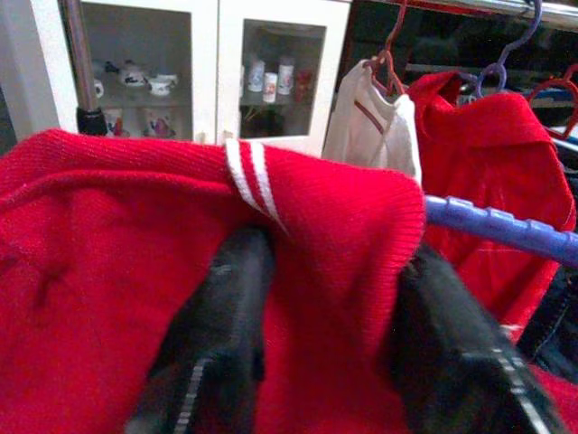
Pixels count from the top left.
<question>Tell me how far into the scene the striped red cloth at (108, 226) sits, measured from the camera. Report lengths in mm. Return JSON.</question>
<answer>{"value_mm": 101}</answer>
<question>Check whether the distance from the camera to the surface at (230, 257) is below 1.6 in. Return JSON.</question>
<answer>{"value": false}</answer>
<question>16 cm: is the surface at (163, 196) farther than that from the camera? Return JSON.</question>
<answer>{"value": false}</answer>
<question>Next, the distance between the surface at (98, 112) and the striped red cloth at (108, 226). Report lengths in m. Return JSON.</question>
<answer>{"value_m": 0.388}</answer>
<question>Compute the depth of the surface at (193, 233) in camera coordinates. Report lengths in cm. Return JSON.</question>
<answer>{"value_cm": 9.9}</answer>
